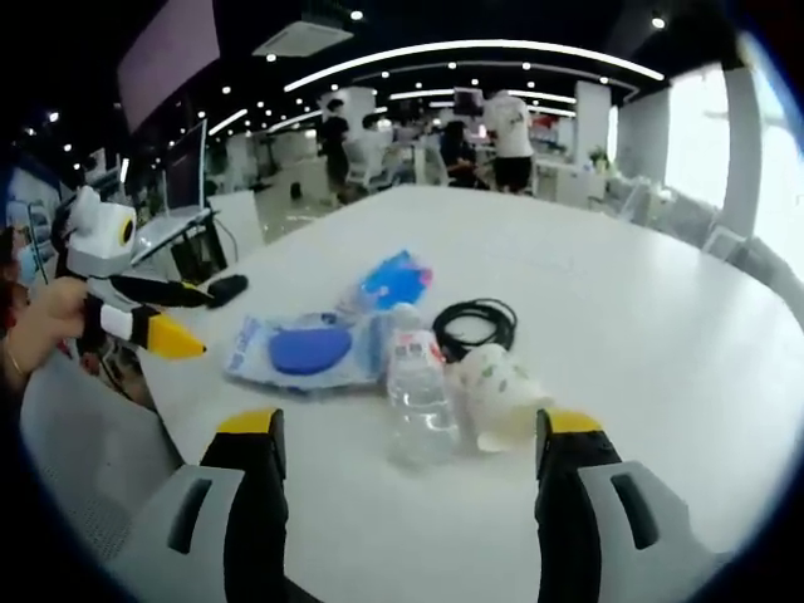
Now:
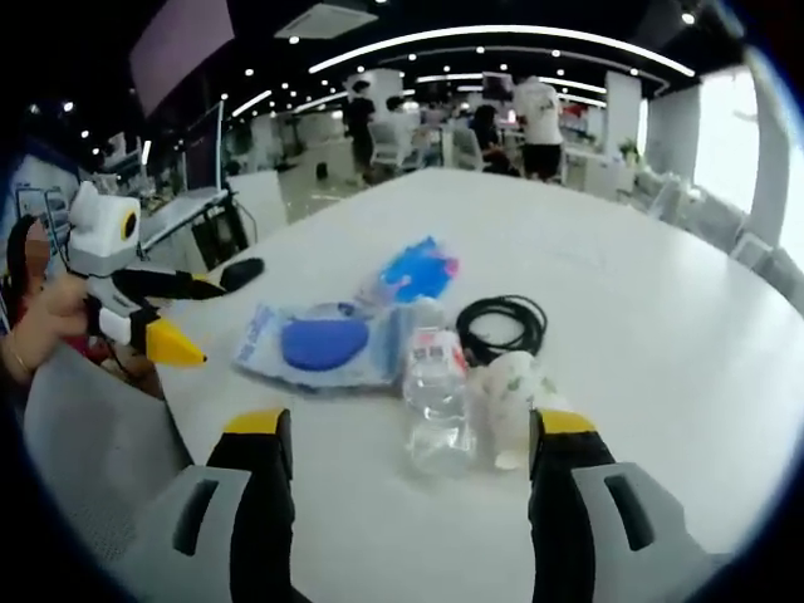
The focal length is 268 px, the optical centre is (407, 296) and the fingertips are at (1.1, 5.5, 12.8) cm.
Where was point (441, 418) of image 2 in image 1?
[424, 406]
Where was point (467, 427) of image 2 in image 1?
[449, 416]
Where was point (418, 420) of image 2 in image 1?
[403, 412]
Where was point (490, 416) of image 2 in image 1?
[468, 403]
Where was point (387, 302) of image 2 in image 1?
[367, 310]
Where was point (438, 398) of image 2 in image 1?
[420, 388]
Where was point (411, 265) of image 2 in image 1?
[388, 277]
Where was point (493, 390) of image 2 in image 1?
[469, 379]
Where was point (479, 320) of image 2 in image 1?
[454, 323]
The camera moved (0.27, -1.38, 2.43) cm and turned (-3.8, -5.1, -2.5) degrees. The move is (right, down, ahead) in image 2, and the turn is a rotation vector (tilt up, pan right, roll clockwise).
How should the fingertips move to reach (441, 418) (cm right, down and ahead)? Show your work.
In image 1: (424, 406)
Lens distortion: too large to triangulate
Depth by eye ≈ 17.5 cm
Right of the camera ≈ 2.4 cm
Down from the camera ≈ 8.7 cm
From the fingertips = (right, down, depth) − fingertips = (2.4, 8.7, 17.5) − (1.1, 5.5, 12.8) = (1.3, 3.2, 4.7) cm
Between the fingers? no
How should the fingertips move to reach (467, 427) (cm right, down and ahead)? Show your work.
In image 1: (449, 416)
Lens distortion: too large to triangulate
Depth by eye ≈ 16.6 cm
Right of the camera ≈ 4.2 cm
Down from the camera ≈ 9.1 cm
From the fingertips = (right, down, depth) − fingertips = (4.2, 9.1, 16.6) − (1.1, 5.5, 12.8) = (3.1, 3.6, 3.8) cm
Between the fingers? no
